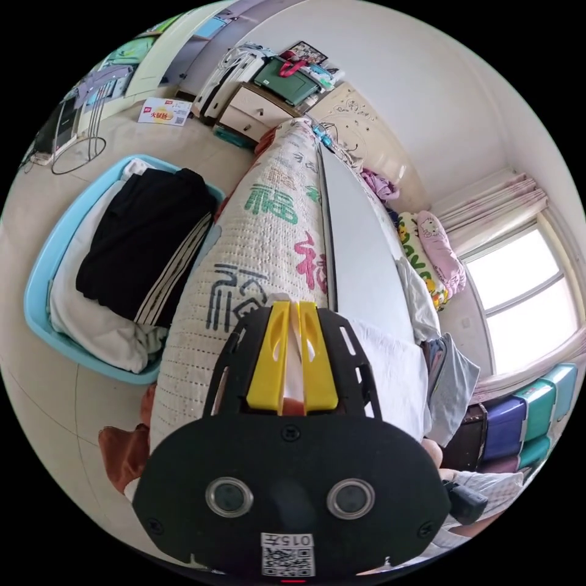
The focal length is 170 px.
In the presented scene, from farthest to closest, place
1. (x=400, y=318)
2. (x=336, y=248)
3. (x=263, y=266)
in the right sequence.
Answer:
1. (x=400, y=318)
2. (x=336, y=248)
3. (x=263, y=266)

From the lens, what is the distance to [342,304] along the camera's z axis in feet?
0.974

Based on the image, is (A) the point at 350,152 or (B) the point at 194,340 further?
(A) the point at 350,152

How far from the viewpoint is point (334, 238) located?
389 mm

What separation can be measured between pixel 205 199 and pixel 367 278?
58.4cm

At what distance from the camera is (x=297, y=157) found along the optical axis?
57.0 cm

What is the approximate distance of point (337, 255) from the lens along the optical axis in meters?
0.364

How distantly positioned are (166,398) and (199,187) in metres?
0.605

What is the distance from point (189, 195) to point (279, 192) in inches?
12.39

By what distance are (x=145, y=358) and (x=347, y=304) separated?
48.2cm

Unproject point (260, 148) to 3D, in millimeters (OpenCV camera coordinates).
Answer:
(-289, -1277, 1111)

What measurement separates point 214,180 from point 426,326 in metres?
1.588

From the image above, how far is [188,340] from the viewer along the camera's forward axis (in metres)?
0.161

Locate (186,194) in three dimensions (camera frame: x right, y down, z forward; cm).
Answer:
(-33.9, -32.3, 41.3)

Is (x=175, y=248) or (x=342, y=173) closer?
(x=175, y=248)

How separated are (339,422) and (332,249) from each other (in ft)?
1.179

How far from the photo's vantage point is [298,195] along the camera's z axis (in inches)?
16.12

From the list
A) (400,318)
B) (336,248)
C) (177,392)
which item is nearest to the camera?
(177,392)

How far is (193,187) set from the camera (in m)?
0.429

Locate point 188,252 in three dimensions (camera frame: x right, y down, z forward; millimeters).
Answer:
(-312, -134, 439)

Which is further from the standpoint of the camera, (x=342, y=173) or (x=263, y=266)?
(x=342, y=173)

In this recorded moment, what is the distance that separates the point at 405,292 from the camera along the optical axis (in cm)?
76.5

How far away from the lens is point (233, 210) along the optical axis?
28.3cm
